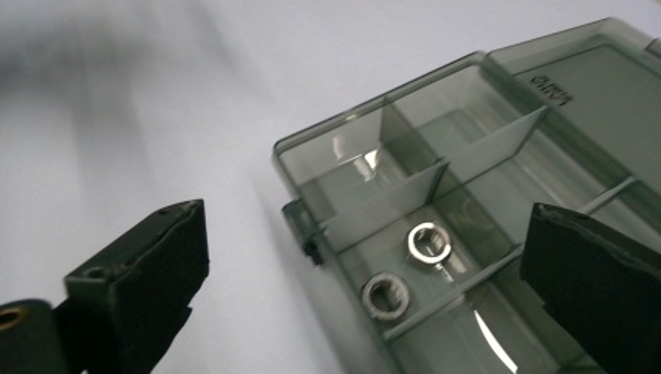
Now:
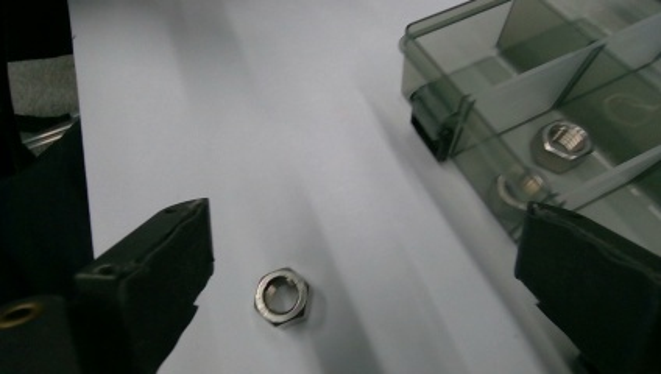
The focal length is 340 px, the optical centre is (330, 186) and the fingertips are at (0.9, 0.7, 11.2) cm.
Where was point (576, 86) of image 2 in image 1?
[438, 189]
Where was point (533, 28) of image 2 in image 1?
[401, 133]
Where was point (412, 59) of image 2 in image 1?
[279, 176]
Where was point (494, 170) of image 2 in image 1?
[356, 283]
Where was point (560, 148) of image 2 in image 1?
[424, 250]
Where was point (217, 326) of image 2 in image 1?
out of view
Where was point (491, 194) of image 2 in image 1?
[357, 303]
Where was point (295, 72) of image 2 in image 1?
[193, 165]
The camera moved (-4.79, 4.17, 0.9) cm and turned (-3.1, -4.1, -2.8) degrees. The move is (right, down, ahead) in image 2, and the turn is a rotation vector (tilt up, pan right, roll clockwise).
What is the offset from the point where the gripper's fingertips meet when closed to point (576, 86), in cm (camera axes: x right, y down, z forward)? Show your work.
Match in image 1: (438, 189)
Lens distortion: small
Corrected for the turn = (438, 189) rotated by (3.1, 4.1, 2.8) degrees = (466, 176)
Parallax in x = 466 - 576 = -110 px
Pixels from centre = 466 - 330 = 136 px
Depth = (focal length × move right - pixels from centre × move ahead) / parallax = (340 × (-4.79) - 136 × 0.9) / (-110) = (-1628.6 - 122.4) / (-110) = -1751 / (-110) = 15.9 cm
Right of the camera = (x - centre x) × depth / focal length = (576 - 330) × 15.9 / 340 = 11.5 cm
Down from the camera = (y - centre y) × depth / focal length = (86 - 186) × 15.9 / 340 = -4.7 cm
Offset = (right, down, depth) - fingertips = (11.5, -4.7, 15.9) - (0.9, 0.7, 11.2) = (10.6, -5.4, 4.7) cm
If I closed now, would that point be between the fingertips? no
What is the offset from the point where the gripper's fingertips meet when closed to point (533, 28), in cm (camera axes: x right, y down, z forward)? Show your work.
Match in image 1: (401, 133)
Lens distortion: small
Corrected for the turn = (401, 133) rotated by (3.1, 4.1, 2.8) degrees = (431, 117)
Parallax in x = 431 - 533 = -102 px
Pixels from centre = 431 - 330 = 101 px
Depth = (focal length × move right - pixels from centre × move ahead) / parallax = (340 × (-4.79) - 101 × 0.9) / (-102) = (-1628.6 - 90.9) / (-102) = -1719.5 / (-102) = 16.9 cm
Right of the camera = (x - centre x) × depth / focal length = (533 - 330) × 16.9 / 340 = 10.1 cm
Down from the camera = (y - centre y) × depth / focal length = (28 - 186) × 16.9 / 340 = -7.9 cm
Offset = (right, down, depth) - fingertips = (10.1, -7.9, 16.9) - (0.9, 0.7, 11.2) = (9.2, -8.6, 5.7) cm
If I closed now, would that point be between the fingertips? no
